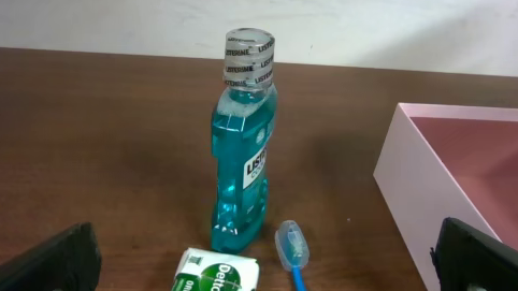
Query: Say whether the arm needs to shift left or right to align with the toothbrush.
Result: Right.
Query: What would it take, sideways and vertically, for the arm to point at the green-and-white soap pack?
Result: Left: 0.036 metres, then down: 0.126 metres.
Query: Sideways, where's the teal mouthwash bottle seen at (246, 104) compared to the fingertips?
Result: Left: 0.015 metres.
